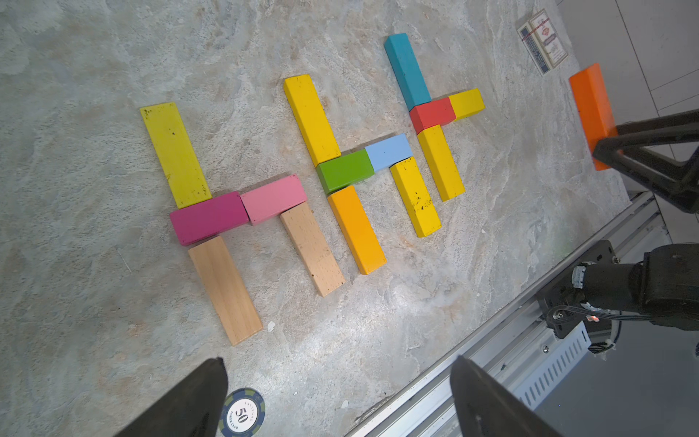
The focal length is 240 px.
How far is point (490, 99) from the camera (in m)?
0.381
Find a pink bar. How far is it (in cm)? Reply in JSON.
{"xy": [217, 214], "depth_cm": 22.5}
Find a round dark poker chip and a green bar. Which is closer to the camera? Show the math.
Round dark poker chip: at (241, 419), depth ≈ 21.8 cm
Green bar: at (346, 170), depth ≈ 27.5 cm
Comparison: 21.8 < 27.5
Answer: round dark poker chip
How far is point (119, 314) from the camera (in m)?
0.197
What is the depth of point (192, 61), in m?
0.237
